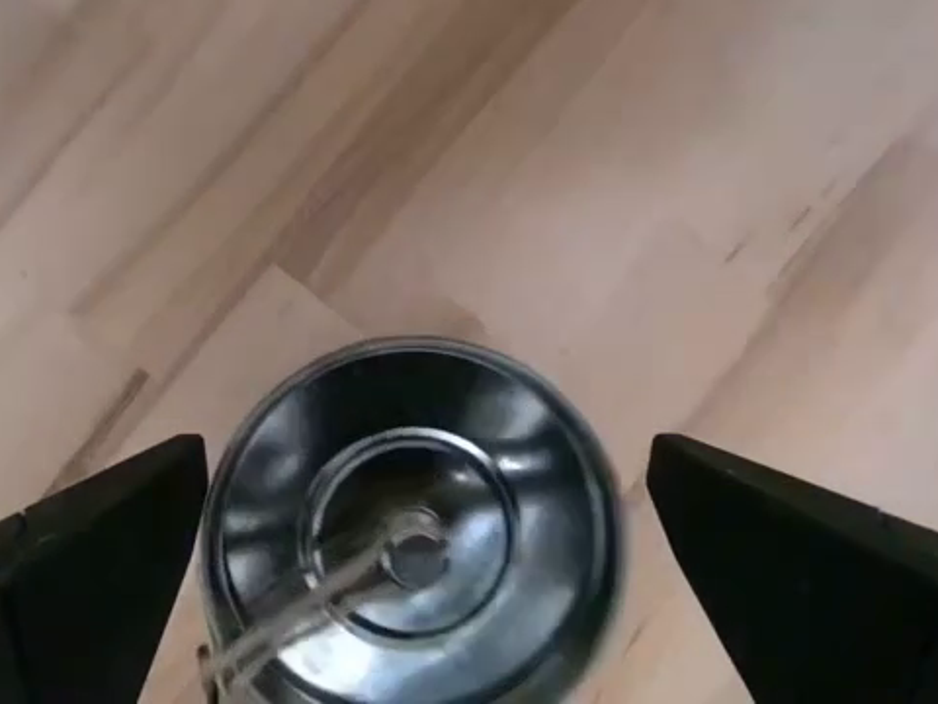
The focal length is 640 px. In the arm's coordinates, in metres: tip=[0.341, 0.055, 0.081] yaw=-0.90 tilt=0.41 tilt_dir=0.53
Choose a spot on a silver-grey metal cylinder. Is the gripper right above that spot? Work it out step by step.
Silver-grey metal cylinder: pixel (411, 519)
Spot straight below the gripper: (432, 466)
Offset right in the picture ≈ -0.004 m
Offset up in the picture ≈ -0.010 m
Picture right, in the arm's axes = (cos(yaw), sin(yaw)) = (cos(-0.90), sin(-0.90)) = (0.622, -0.783)
Picture up, in the arm's axes = (-sin(yaw), cos(yaw)) = (0.783, 0.622)
Move = offset right × picture right + offset up × picture up = -0.004 × (0.622, -0.783) + (-0.010) × (0.783, 0.622) = (-0.010, -0.003) m
New position = tip + move = (0.341, 0.055) + (-0.010, -0.003) = (0.331, 0.052) m
Distance to move = √((-0.010)² + (-0.003)²) = 0.010 m
Lined up (within 0.02 m)? 0.010 < 0.02, so yes
